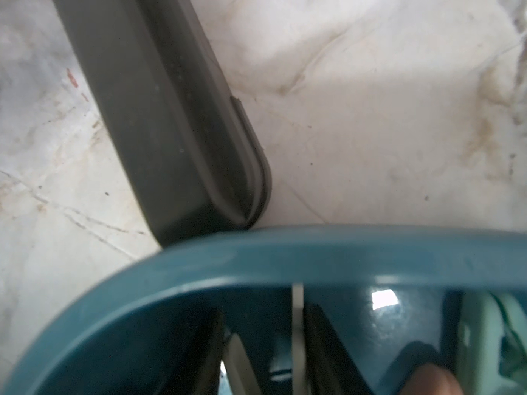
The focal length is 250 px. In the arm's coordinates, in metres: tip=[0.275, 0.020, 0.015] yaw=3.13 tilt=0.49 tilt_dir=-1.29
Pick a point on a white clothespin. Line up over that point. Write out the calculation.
White clothespin: at (298, 327)
Going straight down, the gripper lands at: (267, 318)
Error right in the image ≈ 0.012 m
Error up in the image ≈ 0.001 m
Image right, in the arm's axes = (cos(yaw), sin(yaw)) = (cos(3.13), sin(3.13)) = (-1.000, 0.012)
Image up, in the arm's axes = (-sin(yaw), cos(yaw)) = (-0.012, -1.000)
Move = error right × image right + error up × image up = 0.012 × (-1.000, 0.012) + 0.001 × (-0.012, -1.000) = (-0.012, -0.001) m
Target = tip + move = (0.275, 0.020) + (-0.012, -0.001) = (0.263, 0.019) m
Length of the move = √((-0.012)² + (-0.001)²) = 0.012 m
Lined up before the move (within 0.02 m)? 0.012 < 0.02, so yes
